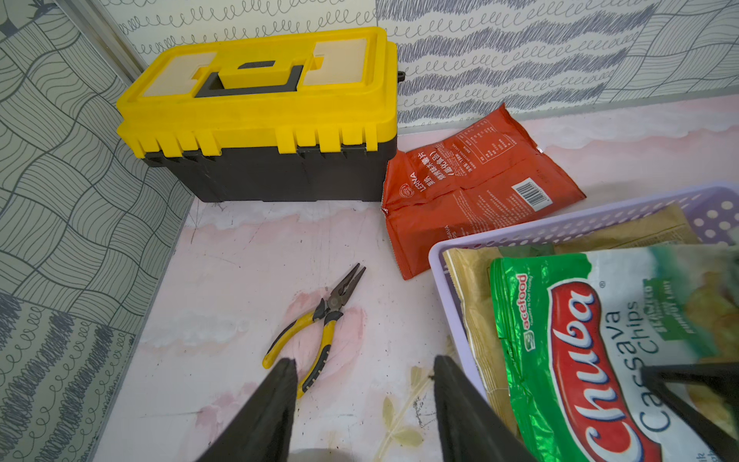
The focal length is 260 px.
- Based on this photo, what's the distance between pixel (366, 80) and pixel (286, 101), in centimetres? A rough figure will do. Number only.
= 9
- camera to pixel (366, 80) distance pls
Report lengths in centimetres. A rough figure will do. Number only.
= 29
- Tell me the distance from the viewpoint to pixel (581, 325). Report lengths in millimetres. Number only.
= 223
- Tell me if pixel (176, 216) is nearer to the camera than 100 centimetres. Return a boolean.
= true
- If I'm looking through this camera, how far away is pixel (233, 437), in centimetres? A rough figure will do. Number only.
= 6
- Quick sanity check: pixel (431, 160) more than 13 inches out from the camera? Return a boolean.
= true
